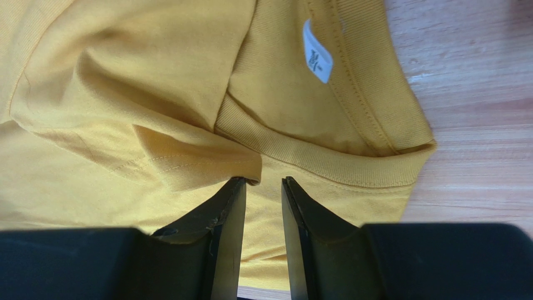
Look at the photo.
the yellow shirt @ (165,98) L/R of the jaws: Left
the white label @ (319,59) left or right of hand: Right
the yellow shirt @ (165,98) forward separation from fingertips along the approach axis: 2.4 centimetres
